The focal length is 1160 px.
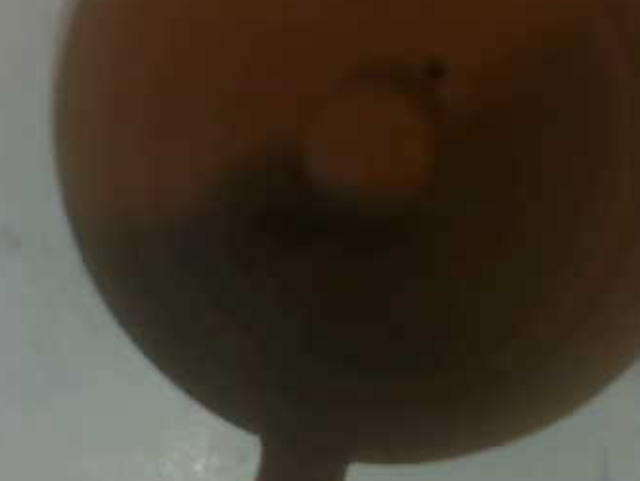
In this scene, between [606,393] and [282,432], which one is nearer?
[282,432]

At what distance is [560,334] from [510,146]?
2.4 cm

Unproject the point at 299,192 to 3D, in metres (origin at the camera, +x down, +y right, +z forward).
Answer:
(-0.005, -0.002, 0.131)

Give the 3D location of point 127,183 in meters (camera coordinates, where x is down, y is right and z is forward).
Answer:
(-0.007, -0.023, 0.138)

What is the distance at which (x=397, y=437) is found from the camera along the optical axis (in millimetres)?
143

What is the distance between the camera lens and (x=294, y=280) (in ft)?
0.440

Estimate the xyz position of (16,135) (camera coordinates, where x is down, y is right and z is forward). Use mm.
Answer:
(-18, -52, 201)

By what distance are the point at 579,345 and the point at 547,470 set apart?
70mm

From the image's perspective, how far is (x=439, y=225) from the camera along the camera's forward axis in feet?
0.428

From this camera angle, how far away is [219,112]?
131 millimetres

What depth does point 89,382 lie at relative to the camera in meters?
0.207

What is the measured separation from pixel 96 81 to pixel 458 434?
0.201 feet

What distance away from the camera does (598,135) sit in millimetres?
131

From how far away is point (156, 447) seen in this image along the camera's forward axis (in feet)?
0.684

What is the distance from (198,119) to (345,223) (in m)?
0.020

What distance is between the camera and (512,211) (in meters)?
0.131

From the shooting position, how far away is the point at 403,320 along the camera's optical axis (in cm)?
13.4

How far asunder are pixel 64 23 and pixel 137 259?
70 millimetres

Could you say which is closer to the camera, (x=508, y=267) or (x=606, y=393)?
(x=508, y=267)

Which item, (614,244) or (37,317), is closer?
(614,244)
